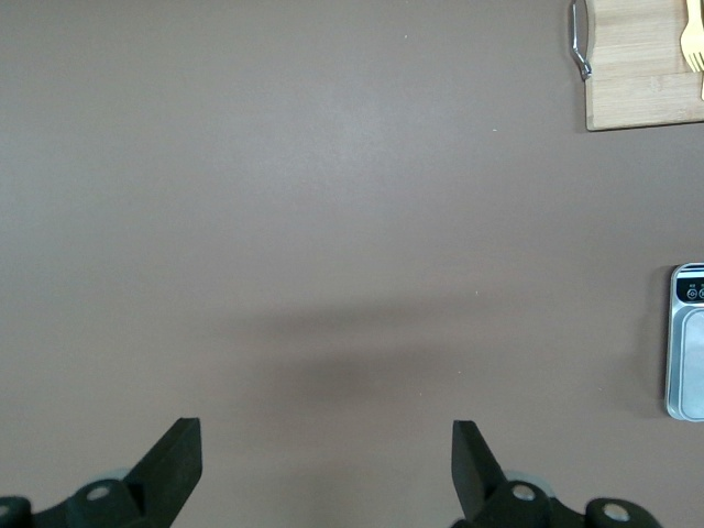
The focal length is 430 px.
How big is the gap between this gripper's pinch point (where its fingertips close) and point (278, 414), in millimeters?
427

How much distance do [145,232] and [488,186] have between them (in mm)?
430

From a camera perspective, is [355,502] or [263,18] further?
[355,502]

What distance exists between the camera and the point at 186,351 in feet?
1.805

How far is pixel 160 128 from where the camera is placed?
51.4 centimetres

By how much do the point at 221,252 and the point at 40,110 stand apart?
0.274 meters

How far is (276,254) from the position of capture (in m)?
0.534

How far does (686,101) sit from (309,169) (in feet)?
1.505

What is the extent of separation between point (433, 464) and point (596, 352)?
0.260 metres

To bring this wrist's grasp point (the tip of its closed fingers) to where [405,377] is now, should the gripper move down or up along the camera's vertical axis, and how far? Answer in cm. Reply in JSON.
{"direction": "down", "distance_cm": 8.0}

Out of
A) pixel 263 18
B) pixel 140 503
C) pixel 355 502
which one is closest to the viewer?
pixel 140 503

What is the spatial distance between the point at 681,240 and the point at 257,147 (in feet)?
1.774

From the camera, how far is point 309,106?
1.676 ft

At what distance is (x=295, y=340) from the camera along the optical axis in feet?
1.799

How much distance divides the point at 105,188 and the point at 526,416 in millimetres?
613

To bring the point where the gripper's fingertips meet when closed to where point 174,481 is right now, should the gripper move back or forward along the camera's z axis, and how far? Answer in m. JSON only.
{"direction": "back", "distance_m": 0.036}

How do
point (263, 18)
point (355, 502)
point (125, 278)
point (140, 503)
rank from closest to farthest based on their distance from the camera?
point (140, 503) → point (263, 18) → point (125, 278) → point (355, 502)

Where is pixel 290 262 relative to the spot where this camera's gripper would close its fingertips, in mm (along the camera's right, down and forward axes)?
(-70, -70, 371)

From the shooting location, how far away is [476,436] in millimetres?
135

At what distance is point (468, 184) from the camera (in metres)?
0.523

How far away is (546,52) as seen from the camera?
1.651 ft

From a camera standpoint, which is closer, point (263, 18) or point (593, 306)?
point (263, 18)

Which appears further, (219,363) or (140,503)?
(219,363)

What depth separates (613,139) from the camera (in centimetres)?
51.6

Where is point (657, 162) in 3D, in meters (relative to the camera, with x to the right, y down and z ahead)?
(0.371, -0.131, 0.520)

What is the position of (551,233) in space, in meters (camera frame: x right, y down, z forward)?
(0.245, -0.044, 0.531)

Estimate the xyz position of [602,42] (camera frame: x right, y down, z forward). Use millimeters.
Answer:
(291, -267, 498)
